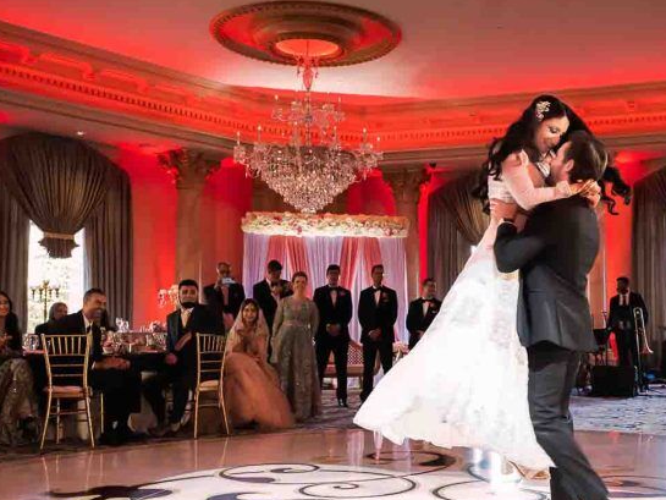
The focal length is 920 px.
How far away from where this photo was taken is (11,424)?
6625 millimetres

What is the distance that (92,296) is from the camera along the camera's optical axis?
24.0 ft

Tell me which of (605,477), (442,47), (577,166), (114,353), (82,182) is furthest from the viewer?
(82,182)

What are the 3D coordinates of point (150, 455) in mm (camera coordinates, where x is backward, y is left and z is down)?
(-5899, 1139, 1296)

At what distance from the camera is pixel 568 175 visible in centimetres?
318

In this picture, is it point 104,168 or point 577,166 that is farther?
point 104,168

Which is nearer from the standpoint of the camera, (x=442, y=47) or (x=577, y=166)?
(x=577, y=166)

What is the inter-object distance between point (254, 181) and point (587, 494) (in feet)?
36.8

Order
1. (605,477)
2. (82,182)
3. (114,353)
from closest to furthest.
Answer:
(605,477), (114,353), (82,182)

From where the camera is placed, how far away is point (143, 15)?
8957mm

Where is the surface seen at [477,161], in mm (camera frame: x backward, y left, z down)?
(-12981, -2064, -1256)

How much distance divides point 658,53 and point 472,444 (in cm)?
765

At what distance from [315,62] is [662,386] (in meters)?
6.47

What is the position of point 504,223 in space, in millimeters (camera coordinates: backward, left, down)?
(-3267, -618, -97)

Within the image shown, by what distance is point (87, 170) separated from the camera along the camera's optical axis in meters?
12.0

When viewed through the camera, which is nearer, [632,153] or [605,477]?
[605,477]

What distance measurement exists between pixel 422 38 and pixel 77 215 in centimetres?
514

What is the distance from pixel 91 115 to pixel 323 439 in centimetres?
580

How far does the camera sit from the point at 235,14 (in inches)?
346

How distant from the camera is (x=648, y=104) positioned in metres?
11.4

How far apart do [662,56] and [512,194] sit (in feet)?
24.6

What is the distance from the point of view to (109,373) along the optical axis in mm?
6900

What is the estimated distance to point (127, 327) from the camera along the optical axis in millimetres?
11031
